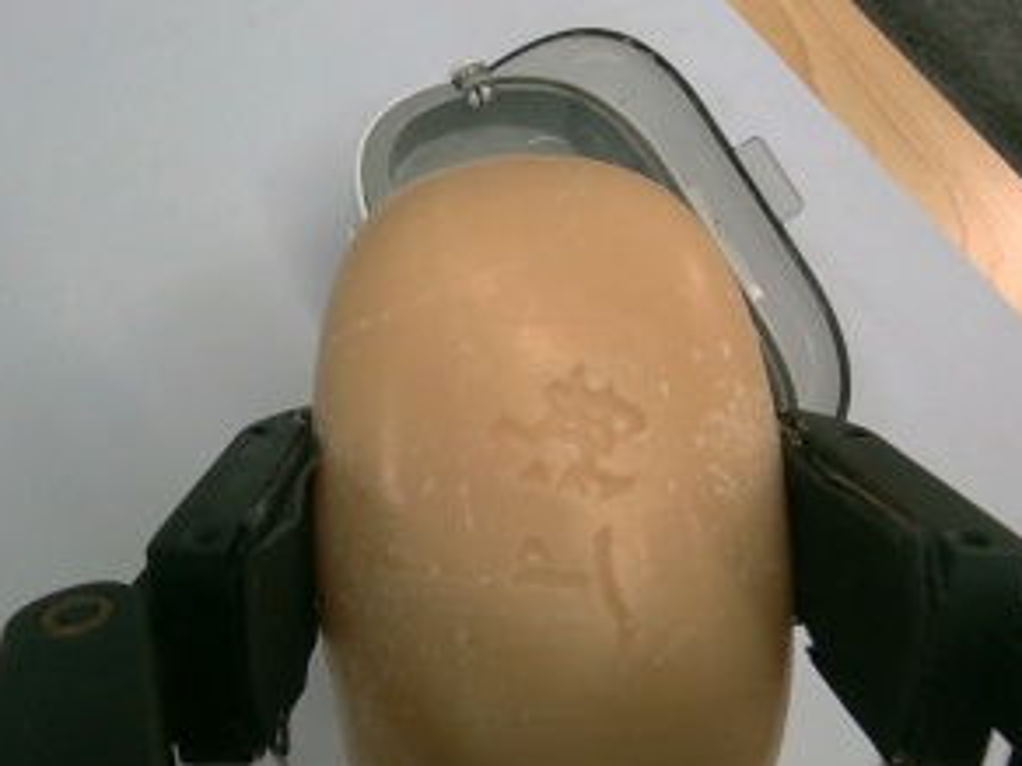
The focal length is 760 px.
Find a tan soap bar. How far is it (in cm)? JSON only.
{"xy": [554, 557], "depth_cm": 7.5}
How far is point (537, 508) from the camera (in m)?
0.076
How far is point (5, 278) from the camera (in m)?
0.208
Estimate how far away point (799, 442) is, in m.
0.092
